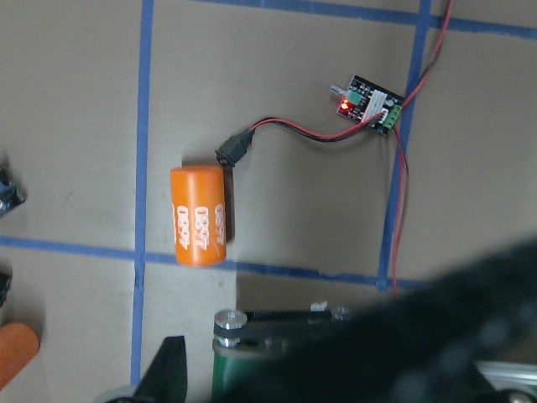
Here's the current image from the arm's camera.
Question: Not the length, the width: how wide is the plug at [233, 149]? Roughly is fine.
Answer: 2 cm

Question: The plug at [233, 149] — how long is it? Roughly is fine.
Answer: 4 cm

